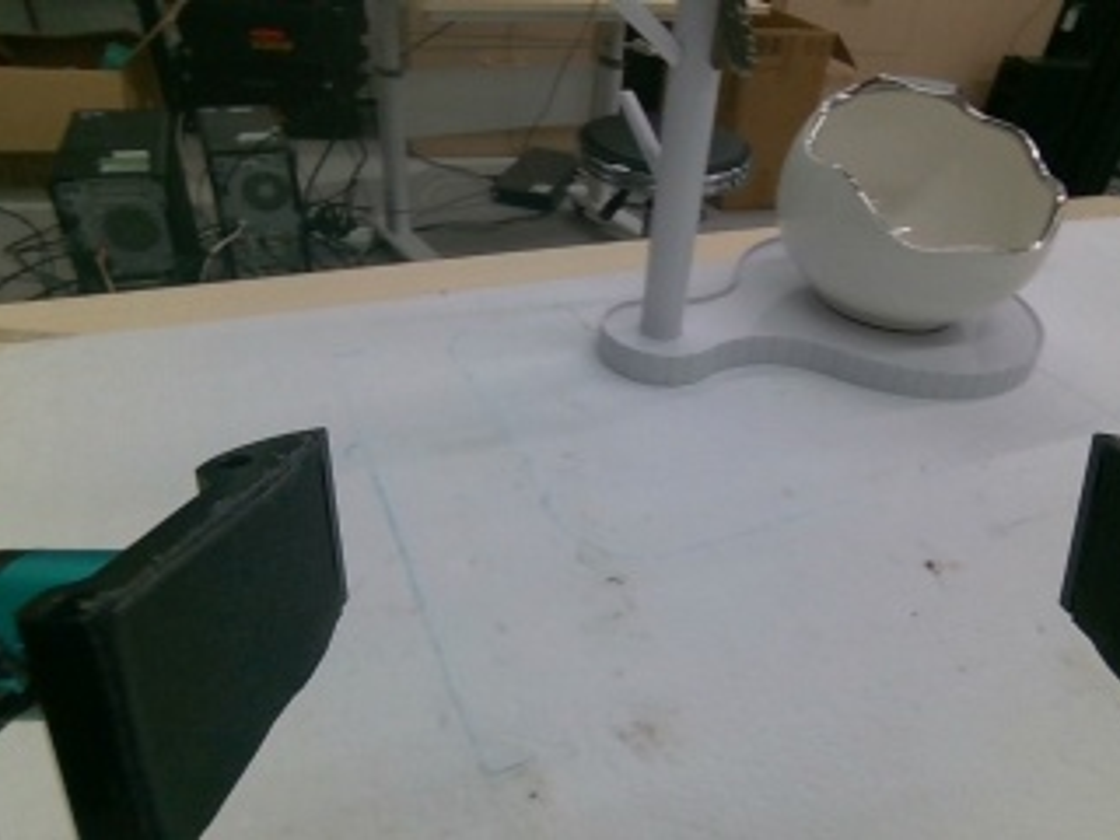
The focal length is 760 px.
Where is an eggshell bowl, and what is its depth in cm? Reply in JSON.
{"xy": [922, 197], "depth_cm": 42.0}
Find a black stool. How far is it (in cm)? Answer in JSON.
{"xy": [614, 162], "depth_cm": 125.8}
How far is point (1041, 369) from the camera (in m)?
0.400
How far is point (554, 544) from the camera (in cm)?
26.0
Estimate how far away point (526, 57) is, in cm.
178.8
